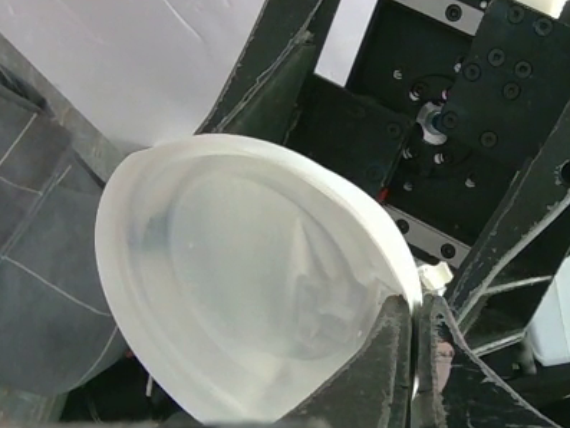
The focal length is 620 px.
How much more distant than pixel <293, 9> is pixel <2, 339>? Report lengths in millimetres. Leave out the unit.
256
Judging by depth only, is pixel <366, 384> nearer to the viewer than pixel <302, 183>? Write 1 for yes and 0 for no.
1
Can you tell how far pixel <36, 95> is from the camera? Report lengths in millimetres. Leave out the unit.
605
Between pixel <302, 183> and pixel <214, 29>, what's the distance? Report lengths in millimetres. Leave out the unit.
550
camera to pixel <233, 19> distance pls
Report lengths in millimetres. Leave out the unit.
653
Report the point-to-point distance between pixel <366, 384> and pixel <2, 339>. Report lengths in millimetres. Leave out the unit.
429
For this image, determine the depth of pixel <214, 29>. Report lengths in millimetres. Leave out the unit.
664
